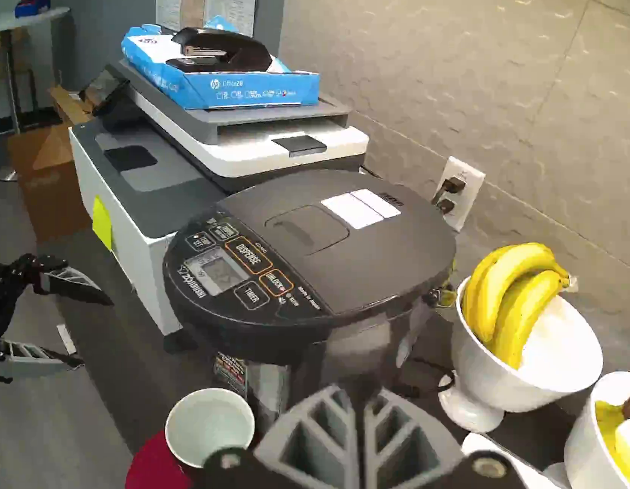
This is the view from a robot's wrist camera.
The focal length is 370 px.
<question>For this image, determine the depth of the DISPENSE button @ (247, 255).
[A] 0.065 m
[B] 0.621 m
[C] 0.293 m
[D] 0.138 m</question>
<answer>[C] 0.293 m</answer>
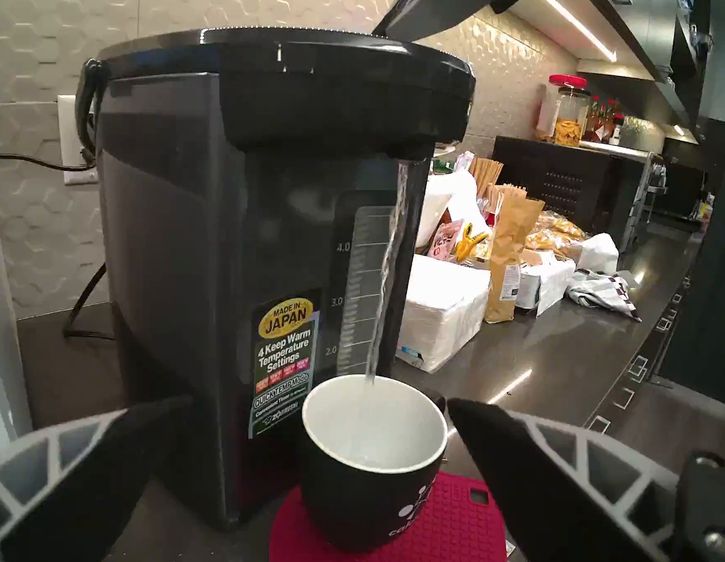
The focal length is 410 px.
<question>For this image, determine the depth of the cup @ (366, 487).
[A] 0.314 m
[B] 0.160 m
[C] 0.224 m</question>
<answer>[C] 0.224 m</answer>
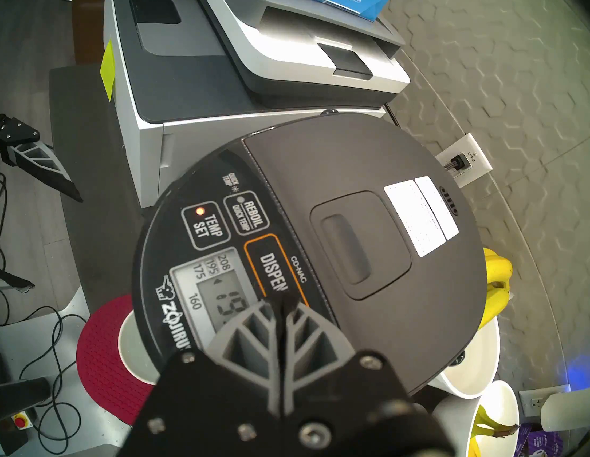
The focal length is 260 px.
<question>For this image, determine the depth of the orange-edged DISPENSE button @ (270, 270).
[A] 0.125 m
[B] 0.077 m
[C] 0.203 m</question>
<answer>[A] 0.125 m</answer>
